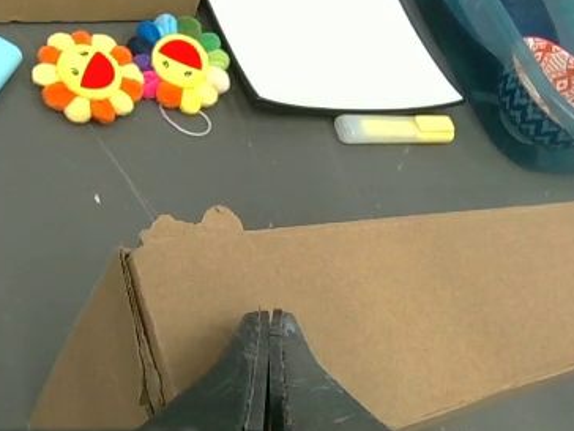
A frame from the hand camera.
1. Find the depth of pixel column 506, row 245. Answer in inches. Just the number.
8.3
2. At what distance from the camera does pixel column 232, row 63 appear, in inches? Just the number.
17.8
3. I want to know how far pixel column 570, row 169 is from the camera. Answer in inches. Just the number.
23.4
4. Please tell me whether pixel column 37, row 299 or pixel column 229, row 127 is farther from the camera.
pixel column 229, row 127
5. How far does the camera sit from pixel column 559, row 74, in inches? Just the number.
24.1
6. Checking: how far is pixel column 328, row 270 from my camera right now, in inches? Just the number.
6.7
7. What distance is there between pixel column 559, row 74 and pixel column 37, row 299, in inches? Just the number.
20.7
